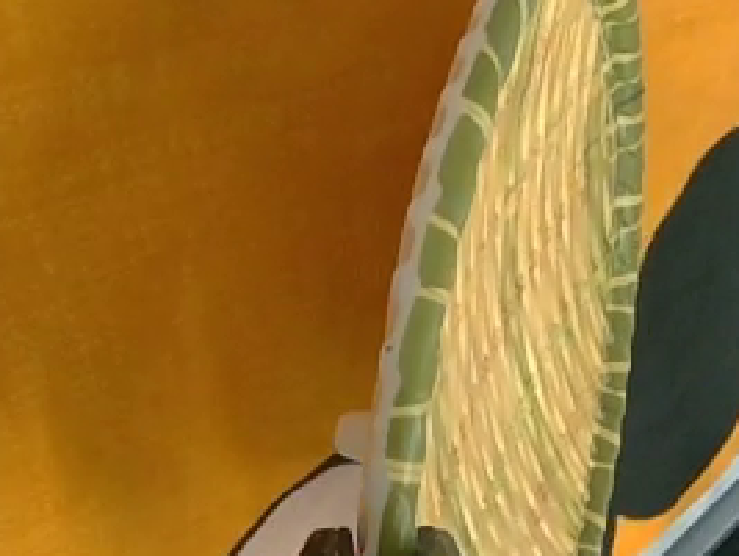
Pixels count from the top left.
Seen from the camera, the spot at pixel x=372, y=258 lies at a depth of 0.227 meters.
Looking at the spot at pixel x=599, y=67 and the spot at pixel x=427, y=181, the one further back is the spot at pixel x=599, y=67.
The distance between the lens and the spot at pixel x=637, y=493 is 0.406 meters.
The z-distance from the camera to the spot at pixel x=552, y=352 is 0.224 meters.
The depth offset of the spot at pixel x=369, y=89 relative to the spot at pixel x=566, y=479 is -0.034 meters.
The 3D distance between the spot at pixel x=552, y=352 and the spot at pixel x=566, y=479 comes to 0.037 meters.
